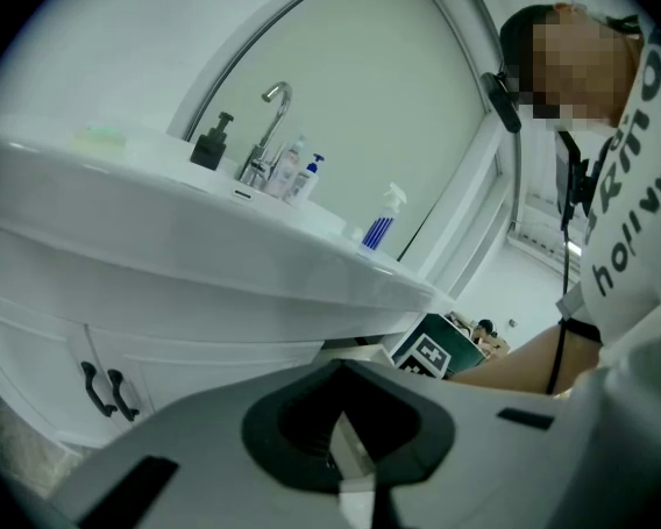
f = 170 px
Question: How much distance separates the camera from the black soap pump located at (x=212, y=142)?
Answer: About 32.7 cm

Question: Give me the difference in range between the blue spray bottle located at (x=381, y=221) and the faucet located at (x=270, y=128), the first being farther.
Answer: About 18.9 cm

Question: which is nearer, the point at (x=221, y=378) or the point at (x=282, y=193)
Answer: The point at (x=221, y=378)

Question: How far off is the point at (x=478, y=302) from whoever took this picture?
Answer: About 306.9 cm

